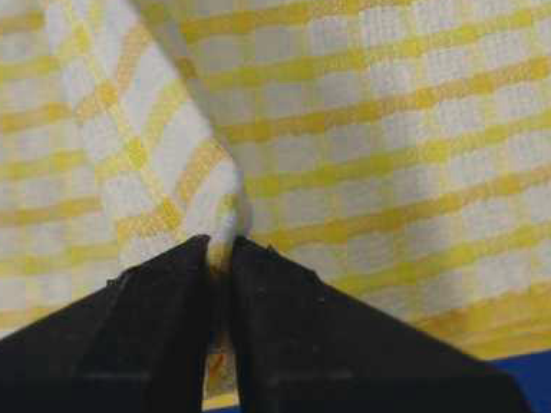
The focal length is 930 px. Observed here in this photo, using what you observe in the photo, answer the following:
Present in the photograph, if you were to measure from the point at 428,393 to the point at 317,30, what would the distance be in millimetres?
170

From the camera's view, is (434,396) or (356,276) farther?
(356,276)

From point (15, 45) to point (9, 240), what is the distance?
55 millimetres

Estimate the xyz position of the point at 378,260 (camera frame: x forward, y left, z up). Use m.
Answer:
(0.222, -0.024, -0.013)

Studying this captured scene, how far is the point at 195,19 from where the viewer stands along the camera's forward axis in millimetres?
242

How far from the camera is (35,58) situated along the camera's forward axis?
0.247 metres

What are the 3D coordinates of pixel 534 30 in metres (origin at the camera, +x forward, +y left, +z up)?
(0.238, -0.065, 0.044)

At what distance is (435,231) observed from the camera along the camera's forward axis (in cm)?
22.3

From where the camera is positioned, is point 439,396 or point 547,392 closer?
point 439,396

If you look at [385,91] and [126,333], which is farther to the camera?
[385,91]

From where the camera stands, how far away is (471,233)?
221mm

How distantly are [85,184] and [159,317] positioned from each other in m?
0.135

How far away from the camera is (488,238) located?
0.724 feet

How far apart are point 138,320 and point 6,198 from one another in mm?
143

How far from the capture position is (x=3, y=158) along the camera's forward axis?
239 millimetres

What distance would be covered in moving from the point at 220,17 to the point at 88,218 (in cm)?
6.2

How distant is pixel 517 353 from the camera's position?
208mm

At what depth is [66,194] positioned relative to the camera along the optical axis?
234 mm

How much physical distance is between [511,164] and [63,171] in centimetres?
11.1

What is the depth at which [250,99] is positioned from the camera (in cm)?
23.6

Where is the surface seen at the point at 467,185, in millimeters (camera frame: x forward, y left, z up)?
(225, -46, 5)
